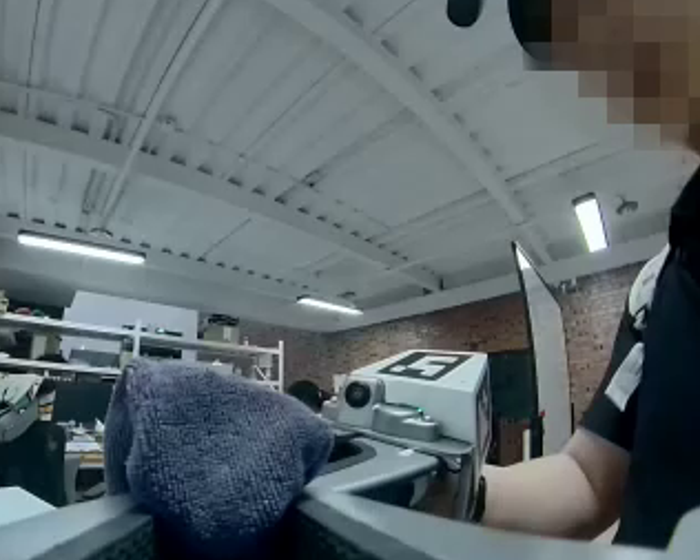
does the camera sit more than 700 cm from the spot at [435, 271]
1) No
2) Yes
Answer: 1) No
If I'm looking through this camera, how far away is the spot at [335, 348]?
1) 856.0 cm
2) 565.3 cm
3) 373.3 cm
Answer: 2) 565.3 cm
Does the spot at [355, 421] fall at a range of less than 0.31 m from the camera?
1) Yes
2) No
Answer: 1) Yes
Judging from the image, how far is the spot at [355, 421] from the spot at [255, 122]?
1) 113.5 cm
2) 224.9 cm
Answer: 2) 224.9 cm
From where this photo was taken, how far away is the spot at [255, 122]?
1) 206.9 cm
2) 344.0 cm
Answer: 1) 206.9 cm
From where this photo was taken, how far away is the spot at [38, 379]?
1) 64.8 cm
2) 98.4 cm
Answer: 2) 98.4 cm
